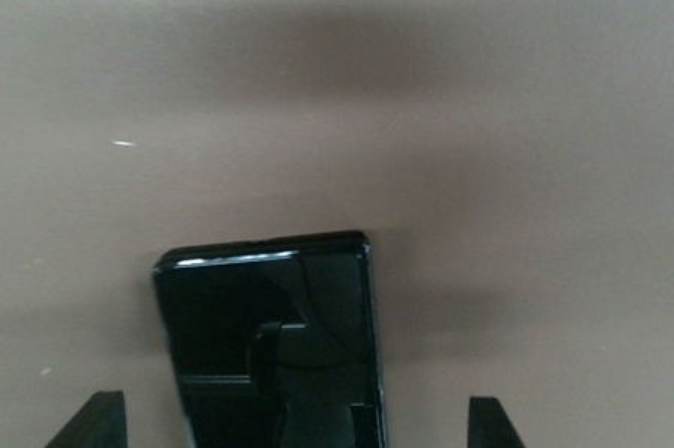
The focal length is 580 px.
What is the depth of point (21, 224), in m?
0.190
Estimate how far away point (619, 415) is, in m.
0.220
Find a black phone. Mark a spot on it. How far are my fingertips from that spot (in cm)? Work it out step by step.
Where the fingertips would meet: pixel (302, 409), depth ≈ 16.4 cm
Black phone: pixel (268, 319), depth ≈ 19.4 cm
Ahead = object depth - fingertip depth = 19.4 - 16.4 = 3.0 cm
Right of the fingertips ≈ -1.3 cm
Down from the fingertips ≈ -1.9 cm
Distance = sqrt(ahead^2 + right^2 + down^2) = sqrt(3.0^2 + (-1.3)^2 + (-1.9)^2) = 3.8 cm
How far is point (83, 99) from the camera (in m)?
0.177
